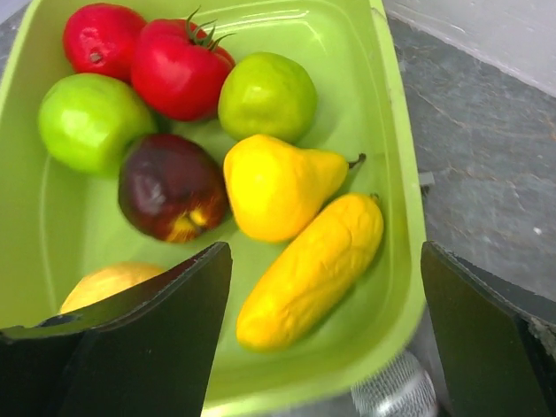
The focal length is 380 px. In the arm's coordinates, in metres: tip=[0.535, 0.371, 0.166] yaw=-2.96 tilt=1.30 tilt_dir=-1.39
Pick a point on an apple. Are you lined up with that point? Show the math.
Apple: pixel (173, 202)
Going straight down, the gripper lands at: (330, 294)
Error right in the picture ≈ -0.099 m
Error up in the picture ≈ 0.056 m
Picture right, in the arm's axes = (cos(yaw), sin(yaw)) = (cos(-2.96), sin(-2.96)) = (-0.984, -0.181)
Picture up, in the arm's axes = (-sin(yaw), cos(yaw)) = (0.181, -0.984)
Move = error right × picture right + error up × picture up = -0.099 × (-0.984, -0.181) + 0.056 × (0.181, -0.984) = (0.108, -0.037) m
Target = tip + move = (0.535, 0.371) + (0.108, -0.037) = (0.643, 0.334) m
Length of the move = √(0.108² + (-0.037)²) = 0.114 m
Lined up (within 0.02 m)? 0.114 ≥ 0.02, so no
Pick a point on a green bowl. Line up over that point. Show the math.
Green bowl: pixel (48, 231)
Going straight down, the gripper lands at: (330, 294)
Error right in the picture ≈ -0.211 m
Error up in the picture ≈ 0.053 m
Picture right, in the arm's axes = (cos(yaw), sin(yaw)) = (cos(-2.96), sin(-2.96)) = (-0.984, -0.181)
Picture up, in the arm's axes = (-sin(yaw), cos(yaw)) = (0.181, -0.984)
Move = error right × picture right + error up × picture up = -0.211 × (-0.984, -0.181) + 0.053 × (0.181, -0.984) = (0.217, -0.014) m
Target = tip + move = (0.535, 0.371) + (0.217, -0.014) = (0.752, 0.357) m
Length of the move = √(0.217² + (-0.014)²) = 0.217 m
Already lined up (within 0.02 m)? 0.217 ≥ 0.02, so no
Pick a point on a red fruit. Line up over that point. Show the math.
Red fruit: pixel (183, 65)
Going straight down, the gripper lands at: (330, 294)
Error right in the picture ≈ -0.105 m
Error up in the picture ≈ 0.161 m
Picture right, in the arm's axes = (cos(yaw), sin(yaw)) = (cos(-2.96), sin(-2.96)) = (-0.984, -0.181)
Picture up, in the arm's axes = (-sin(yaw), cos(yaw)) = (0.181, -0.984)
Move = error right × picture right + error up × picture up = -0.105 × (-0.984, -0.181) + 0.161 × (0.181, -0.984) = (0.132, -0.139) m
Target = tip + move = (0.535, 0.371) + (0.132, -0.139) = (0.667, 0.232) m
Length of the move = √(0.132² + (-0.139)²) = 0.192 m
Already lined up (within 0.02 m)? 0.192 ≥ 0.02, so no
